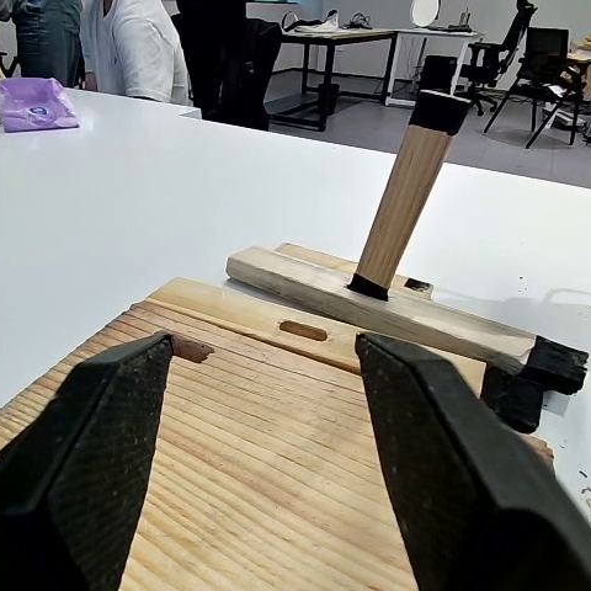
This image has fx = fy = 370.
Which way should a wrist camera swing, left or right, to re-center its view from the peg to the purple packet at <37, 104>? left
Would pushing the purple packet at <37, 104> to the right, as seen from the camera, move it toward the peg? yes
